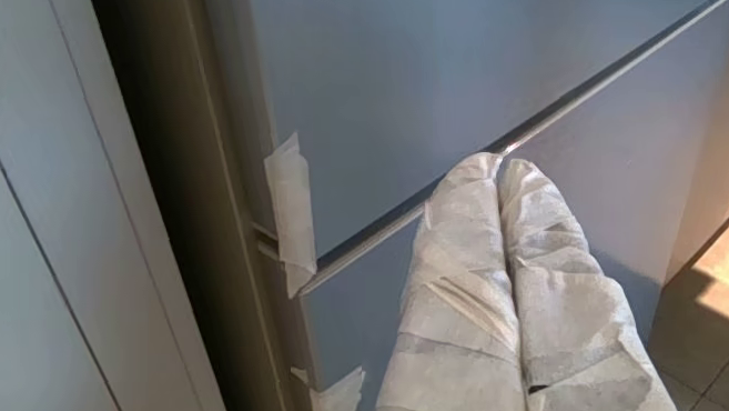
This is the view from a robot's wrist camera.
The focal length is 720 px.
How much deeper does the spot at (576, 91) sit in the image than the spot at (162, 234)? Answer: 6.5 in
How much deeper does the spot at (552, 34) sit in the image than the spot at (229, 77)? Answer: 6.3 in
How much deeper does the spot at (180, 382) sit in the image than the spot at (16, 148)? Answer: 6.4 in
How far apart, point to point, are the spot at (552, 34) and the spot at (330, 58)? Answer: 8.8 in
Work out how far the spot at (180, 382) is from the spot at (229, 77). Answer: 9.7 in
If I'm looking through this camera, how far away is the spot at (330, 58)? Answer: 15.0 in
